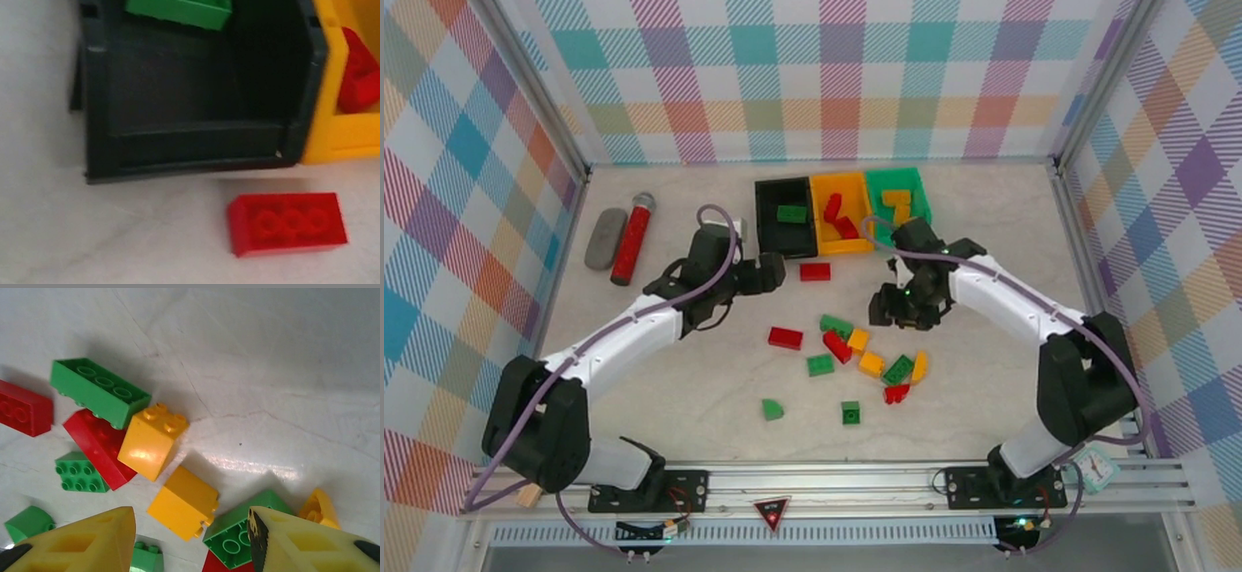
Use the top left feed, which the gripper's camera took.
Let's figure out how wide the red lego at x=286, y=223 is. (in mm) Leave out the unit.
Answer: 33
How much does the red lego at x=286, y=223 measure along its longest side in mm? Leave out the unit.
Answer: 67
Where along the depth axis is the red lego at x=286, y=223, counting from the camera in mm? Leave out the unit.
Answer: 254
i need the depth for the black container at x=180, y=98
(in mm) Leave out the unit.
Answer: 280
